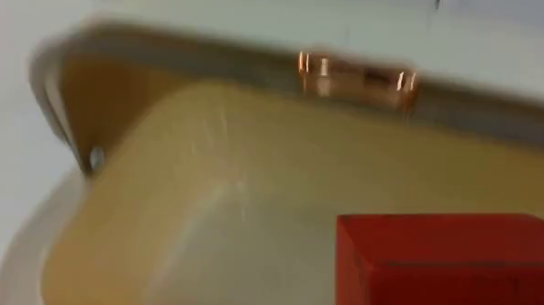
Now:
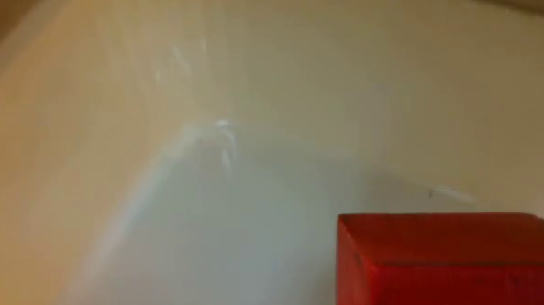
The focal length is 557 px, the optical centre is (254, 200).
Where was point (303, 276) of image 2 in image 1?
[300, 301]
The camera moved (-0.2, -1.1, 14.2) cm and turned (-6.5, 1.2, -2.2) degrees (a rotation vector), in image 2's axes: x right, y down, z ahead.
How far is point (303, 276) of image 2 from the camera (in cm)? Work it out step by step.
Same point in image 1: (300, 301)
Lens distortion: small
Corrected for the turn = (300, 301) rotated by (6.5, -1.2, 2.2) degrees = (285, 238)
Parallax in y = 238 - 276 = -38 px
Pixels from centre = 238 - 200 = 38 px
Depth = (focal length * move down - pixels from centre * move ahead) / parallax = (557 * (-1.1) - 38 * 14.2) / (-38) = (-612.7 - 539.6) / (-38) = -1152.3 / (-38) = 30.3 cm
